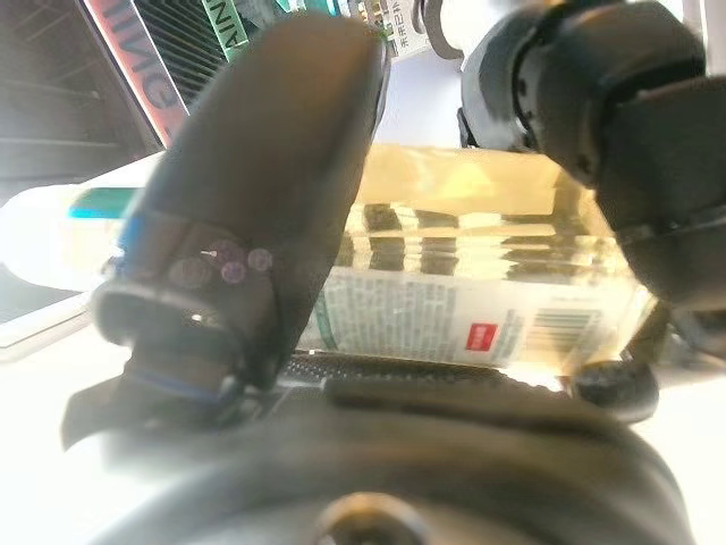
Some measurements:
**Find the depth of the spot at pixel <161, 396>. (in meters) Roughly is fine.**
Approximately 0.06 m

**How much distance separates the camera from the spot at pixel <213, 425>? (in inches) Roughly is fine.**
Approximately 2 in

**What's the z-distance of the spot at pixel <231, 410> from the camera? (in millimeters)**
Approximately 59 mm

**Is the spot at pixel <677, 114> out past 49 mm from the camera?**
Yes

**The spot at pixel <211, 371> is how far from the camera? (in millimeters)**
Approximately 58 mm

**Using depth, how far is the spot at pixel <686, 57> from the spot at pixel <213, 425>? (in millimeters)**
Approximately 122 mm

